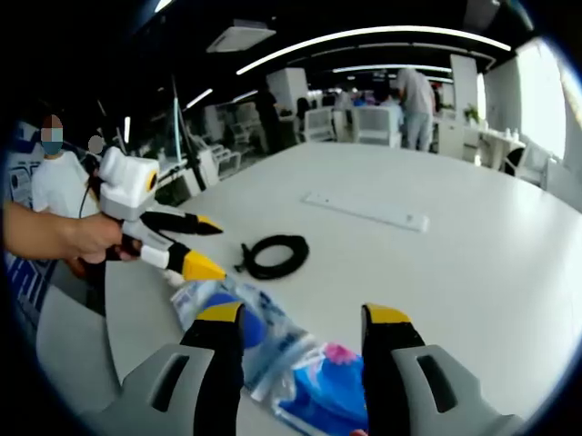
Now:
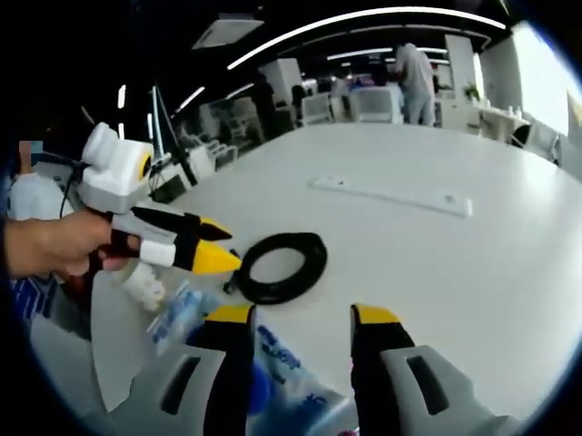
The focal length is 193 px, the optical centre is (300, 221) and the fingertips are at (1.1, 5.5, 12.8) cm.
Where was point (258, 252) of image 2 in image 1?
[261, 246]
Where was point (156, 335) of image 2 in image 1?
[181, 302]
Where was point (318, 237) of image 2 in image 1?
[304, 239]
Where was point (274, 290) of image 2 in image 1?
[271, 271]
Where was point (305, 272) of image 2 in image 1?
[293, 260]
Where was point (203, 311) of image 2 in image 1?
[221, 284]
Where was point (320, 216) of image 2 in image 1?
[308, 225]
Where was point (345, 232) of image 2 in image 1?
[324, 237]
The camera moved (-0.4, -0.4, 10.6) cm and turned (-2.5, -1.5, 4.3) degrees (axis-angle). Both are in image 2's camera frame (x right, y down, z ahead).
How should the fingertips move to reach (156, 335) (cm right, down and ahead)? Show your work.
Match in image 1: (181, 302)
Lens distortion: too large to triangulate
Depth ≈ 14.9 cm
Right of the camera ≈ -17.0 cm
Down from the camera ≈ 13.6 cm
From the fingertips = (right, down, depth) − fingertips = (-17.0, 13.6, 14.9) − (1.1, 5.5, 12.8) = (-18.1, 8.1, 2.1) cm
Between the fingers? no
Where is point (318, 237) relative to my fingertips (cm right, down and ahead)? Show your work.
Match in image 1: (304, 239)
Lens distortion: small
Corrected for the turn = (304, 239) rotated by (2.5, 1.5, -4.3) degrees = (310, 230)
Disparity in x = 310 − 318 = -8 px, too small to triangulate
Depth ≈ 23.5 cm
Right of the camera = (x − centre x) × depth / focal length = (318 − 300) × 23.5 / 193 = 2.2 cm
Down from the camera = (y − centre y) × depth / focal length = (237 − 221) × 23.5 / 193 = 1.9 cm
From the fingertips = (right, down, depth) − fingertips = (2.2, 1.9, 23.5) − (1.1, 5.5, 12.8) = (1.1, -3.6, 10.7) cm
Between the fingers? no
